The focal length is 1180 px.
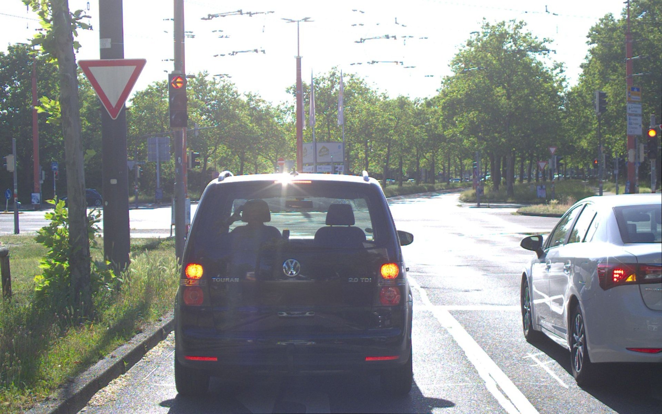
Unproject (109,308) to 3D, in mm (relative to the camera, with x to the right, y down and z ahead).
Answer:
(-2249, 1080, 12114)

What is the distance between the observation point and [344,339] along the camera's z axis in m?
7.92

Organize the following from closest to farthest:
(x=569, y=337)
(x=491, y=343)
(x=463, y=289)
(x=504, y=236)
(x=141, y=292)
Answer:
(x=569, y=337)
(x=491, y=343)
(x=141, y=292)
(x=463, y=289)
(x=504, y=236)

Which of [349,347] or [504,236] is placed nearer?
[349,347]

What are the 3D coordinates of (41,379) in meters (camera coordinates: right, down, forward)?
(-2.04, 1.24, 8.38)

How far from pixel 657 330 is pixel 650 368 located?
0.90 feet

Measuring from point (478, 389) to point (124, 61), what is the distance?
24.0ft

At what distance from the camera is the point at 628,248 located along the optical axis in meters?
8.66

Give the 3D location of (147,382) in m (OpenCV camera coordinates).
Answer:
(-1.43, 1.41, 9.34)

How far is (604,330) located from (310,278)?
224 cm

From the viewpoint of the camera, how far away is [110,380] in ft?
28.9

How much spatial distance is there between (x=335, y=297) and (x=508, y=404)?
1429mm

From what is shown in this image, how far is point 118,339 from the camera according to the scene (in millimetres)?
10479

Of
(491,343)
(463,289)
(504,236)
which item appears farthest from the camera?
(504,236)

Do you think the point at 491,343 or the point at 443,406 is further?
the point at 491,343

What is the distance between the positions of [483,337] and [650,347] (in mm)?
3884

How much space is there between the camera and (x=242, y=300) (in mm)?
8040

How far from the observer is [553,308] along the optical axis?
10541 millimetres

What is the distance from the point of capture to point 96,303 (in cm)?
1229

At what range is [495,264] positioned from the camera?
79.9ft

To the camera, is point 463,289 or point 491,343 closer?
point 491,343

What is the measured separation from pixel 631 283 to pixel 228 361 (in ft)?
9.40

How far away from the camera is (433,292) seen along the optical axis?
17.3m
